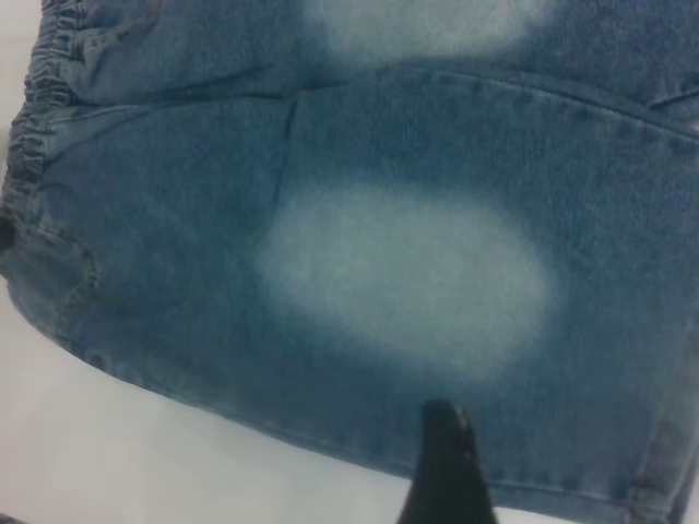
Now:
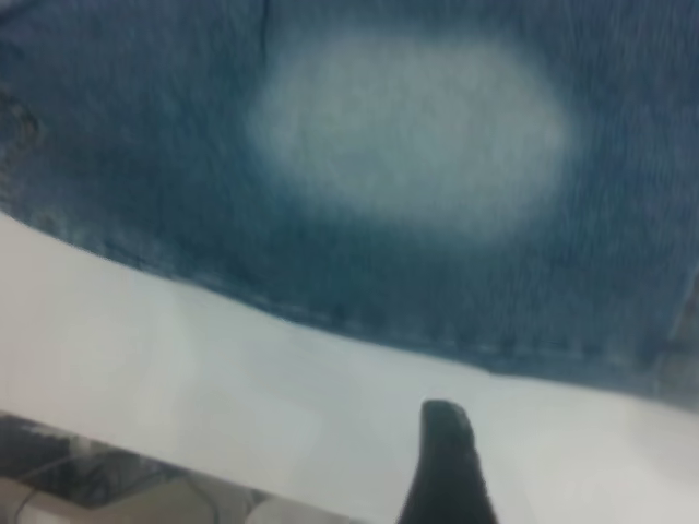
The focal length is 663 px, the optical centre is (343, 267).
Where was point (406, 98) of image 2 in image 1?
[407, 246]
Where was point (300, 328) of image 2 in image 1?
[303, 450]
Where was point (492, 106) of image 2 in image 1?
[482, 258]
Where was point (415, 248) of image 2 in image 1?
[413, 380]
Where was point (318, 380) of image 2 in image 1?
[318, 502]
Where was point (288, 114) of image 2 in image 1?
[299, 252]
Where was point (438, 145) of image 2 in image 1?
[435, 289]
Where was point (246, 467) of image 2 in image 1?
out of view
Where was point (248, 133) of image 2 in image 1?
[261, 267]
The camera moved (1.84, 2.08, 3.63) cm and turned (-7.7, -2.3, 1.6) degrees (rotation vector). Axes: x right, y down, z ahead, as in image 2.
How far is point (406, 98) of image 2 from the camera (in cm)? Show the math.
In image 1: (407, 246)
Lens distortion: small
With the camera's turn undone = (407, 246) rotated by (7.7, 2.3, -1.6) degrees = (433, 153)
Parallax in y = 153 - 98 = 55 px
Pixels from centre = 153 - 267 = -114 px
Depth = (focal length × move down - pixels from centre × move ahead) / parallax = (663 × 2.08 - (-114) × 3.63) / 55 = (1379.04 - (-413.82)) / 55 = 1792.86 / 55 = 32.6 cm
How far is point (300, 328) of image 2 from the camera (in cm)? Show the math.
In image 1: (303, 450)
Lens distortion: small
With the camera's turn undone = (303, 450) rotated by (7.7, 2.3, -1.6) degrees = (334, 357)
Parallax in x = 334 - 300 = 34 px
Pixels from centre = 334 - 343 = -9 px
Depth = (focal length × move right - pixels from centre × move ahead) / parallax = (663 × 1.84 - (-9) × 3.63) / 34 = (1219.92 - (-32.67)) / 34 = 1252.59 / 34 = 36.8 cm
